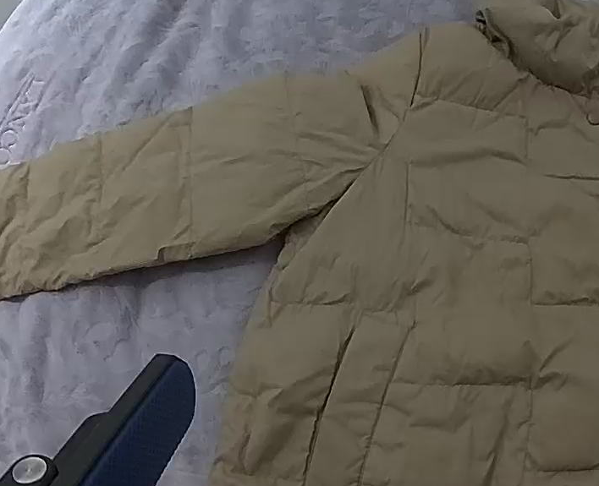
Along the camera's viewing axis, the spot at column 344, row 365 is 35.2 cm out.
Looking through the camera, the spot at column 379, row 431 is about 32.3 cm away.
The depth of the spot at column 156, row 306 is 43.6 cm.
Along the camera's viewing axis, the spot at column 241, row 90 is 49.0 cm out.
The spot at column 241, row 90 and the spot at column 510, row 77 sit about 25.6 cm from each other.
